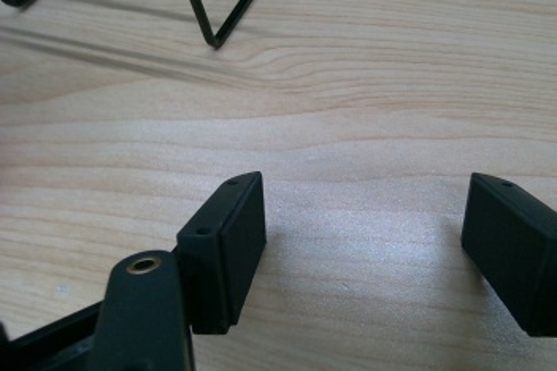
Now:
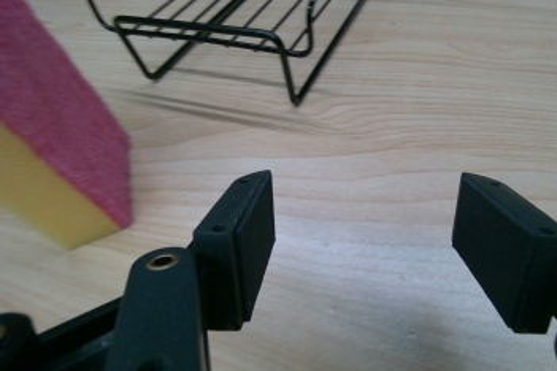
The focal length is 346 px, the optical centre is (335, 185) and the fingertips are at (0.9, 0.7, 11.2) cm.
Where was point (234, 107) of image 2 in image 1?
[132, 48]
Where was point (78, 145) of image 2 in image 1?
out of view
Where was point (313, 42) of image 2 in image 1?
out of view
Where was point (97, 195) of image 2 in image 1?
out of view
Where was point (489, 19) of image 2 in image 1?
out of view
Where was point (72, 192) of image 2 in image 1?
out of view
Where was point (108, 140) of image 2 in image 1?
out of view
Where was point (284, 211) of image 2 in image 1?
[192, 194]
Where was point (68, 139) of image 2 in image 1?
out of view
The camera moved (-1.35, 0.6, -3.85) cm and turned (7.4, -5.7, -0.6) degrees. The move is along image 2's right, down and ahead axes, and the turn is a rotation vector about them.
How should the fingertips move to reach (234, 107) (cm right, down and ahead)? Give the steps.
Match in image 1: (132, 48)
Lens distortion: small
Corrected for the turn = (132, 48) rotated by (-7.4, 5.7, 0.6) degrees = (184, 101)
Shift in x = 184 - 234 = -50 px
Pixels from centre = 184 - 335 = -151 px
Depth = (focal length · move right - pixels from centre · move ahead) / shift = (346 · (-1.35) - (-151) · (-3.85)) / (-50) = (-467.1 - 581.35) / (-50) = -1048.45 / (-50) = 21.0 cm
Right of the camera = (x - centre x) · depth / focal length = (234 - 335) · 21.0 / 346 = -6.1 cm
Down from the camera = (y - centre y) · depth / focal length = (107 - 185) · 21.0 / 346 = -4.7 cm
Offset = (right, down, depth) - fingertips = (-6.1, -4.7, 21.0) - (0.9, 0.7, 11.2) = (-7.0, -5.4, 9.8) cm
Between the fingers? no
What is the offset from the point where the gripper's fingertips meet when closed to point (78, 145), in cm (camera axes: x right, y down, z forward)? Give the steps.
Match in image 1: out of view, so can't triangulate
Estimated depth ≈ 14.0 cm
Right of the camera = (x - centre x) · depth / focal length = (78 - 335) · 14.0 / 346 = -10.4 cm
Down from the camera = (y - centre y) · depth / focal length = (145 - 185) · 14.0 / 346 = -1.6 cm
Offset = (right, down, depth) - fingertips = (-10.4, -1.6, 14.0) - (0.9, 0.7, 11.2) = (-11.3, -2.3, 2.8) cm
Between the fingers? no
